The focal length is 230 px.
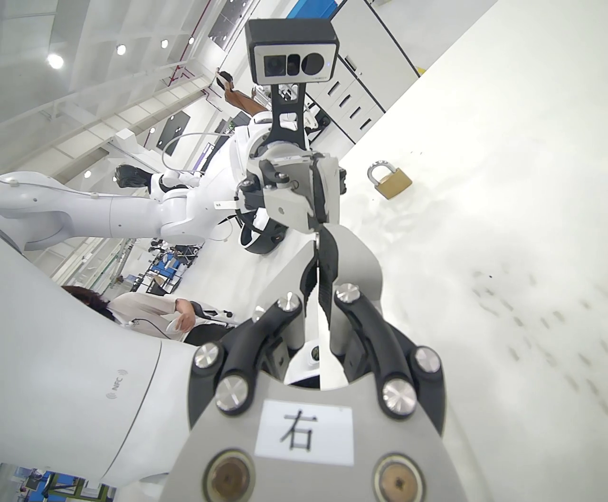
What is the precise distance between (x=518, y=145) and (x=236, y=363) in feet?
1.013

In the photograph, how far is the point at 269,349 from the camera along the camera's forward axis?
74 mm

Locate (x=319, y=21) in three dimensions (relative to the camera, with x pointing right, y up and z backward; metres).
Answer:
(0.009, 0.161, -0.157)

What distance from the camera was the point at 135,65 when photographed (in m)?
3.786

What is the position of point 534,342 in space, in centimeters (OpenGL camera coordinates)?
(15.1, -6.7, -14.1)

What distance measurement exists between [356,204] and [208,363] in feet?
1.254

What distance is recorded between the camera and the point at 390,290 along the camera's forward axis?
0.261 metres

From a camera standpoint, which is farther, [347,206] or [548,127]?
[347,206]

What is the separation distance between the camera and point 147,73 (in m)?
4.151

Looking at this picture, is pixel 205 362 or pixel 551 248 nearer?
pixel 205 362

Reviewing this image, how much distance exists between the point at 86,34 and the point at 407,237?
183.52 inches

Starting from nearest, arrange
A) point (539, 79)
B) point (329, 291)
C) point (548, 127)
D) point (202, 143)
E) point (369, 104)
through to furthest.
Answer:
1. point (329, 291)
2. point (548, 127)
3. point (539, 79)
4. point (369, 104)
5. point (202, 143)

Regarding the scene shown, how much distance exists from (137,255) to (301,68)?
544.7 centimetres

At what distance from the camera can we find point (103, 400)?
0.880 ft

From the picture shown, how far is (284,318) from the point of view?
0.081m

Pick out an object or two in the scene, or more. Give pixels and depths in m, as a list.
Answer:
- brass padlock [390, 181]: 0.323 m
- white table [495, 123]: 0.252 m

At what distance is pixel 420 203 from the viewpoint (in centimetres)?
28.8

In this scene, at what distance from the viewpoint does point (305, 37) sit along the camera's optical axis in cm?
15.0
